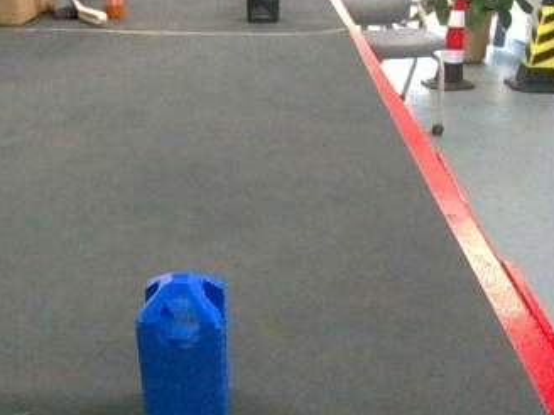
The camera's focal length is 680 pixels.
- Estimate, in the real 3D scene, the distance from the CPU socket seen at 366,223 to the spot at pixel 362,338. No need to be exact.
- I don't see the CPU socket anywhere in the frame.
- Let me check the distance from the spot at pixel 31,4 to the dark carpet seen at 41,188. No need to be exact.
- In the real scene, the spot at pixel 31,4 and the dark carpet seen at 41,188 are separated by 102 centimeters, point to point.
